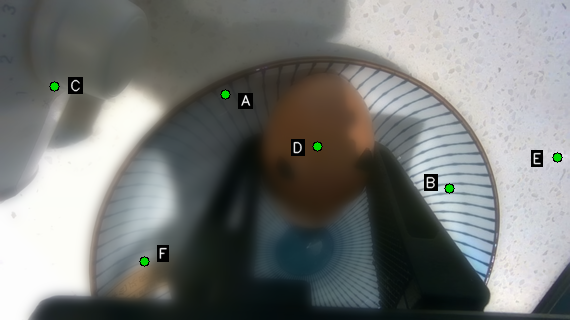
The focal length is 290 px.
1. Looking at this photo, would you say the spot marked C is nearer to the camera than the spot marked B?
yes
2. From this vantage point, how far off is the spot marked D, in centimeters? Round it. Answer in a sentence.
From the viewpoint of this photo, the spot marked D is 10 cm away.
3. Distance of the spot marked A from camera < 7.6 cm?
no
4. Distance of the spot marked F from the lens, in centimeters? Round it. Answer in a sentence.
From where the picture was taken, the spot marked F is about 13 cm away.
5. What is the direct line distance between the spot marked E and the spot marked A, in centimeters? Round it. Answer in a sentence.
The Euclidean distance from the spot marked E to the spot marked A measures 20 cm.
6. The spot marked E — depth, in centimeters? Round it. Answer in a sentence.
As far as I can tell, the spot marked E is 18 cm from the camera.
